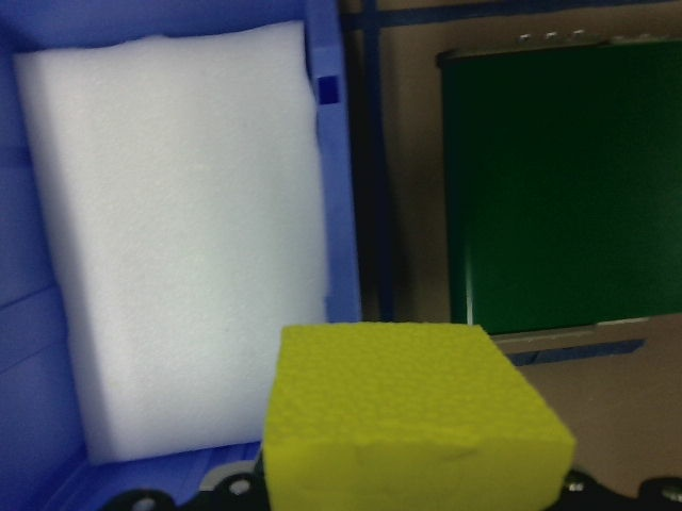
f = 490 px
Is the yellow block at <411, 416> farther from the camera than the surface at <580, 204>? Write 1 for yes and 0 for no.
0
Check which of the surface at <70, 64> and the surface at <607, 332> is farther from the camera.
Looks like the surface at <607, 332>.
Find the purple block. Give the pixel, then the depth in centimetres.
I can't see the purple block here.
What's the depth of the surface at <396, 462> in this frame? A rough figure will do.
The camera is 10 cm from the surface at <396, 462>.
